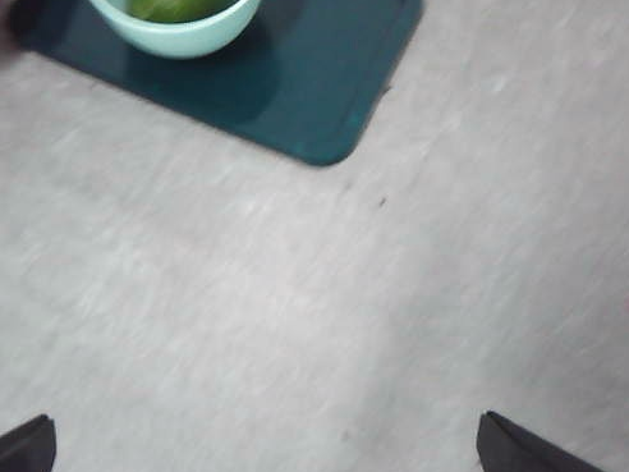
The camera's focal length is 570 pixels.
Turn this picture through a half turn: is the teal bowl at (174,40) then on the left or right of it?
Right
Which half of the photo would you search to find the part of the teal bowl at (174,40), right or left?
Left
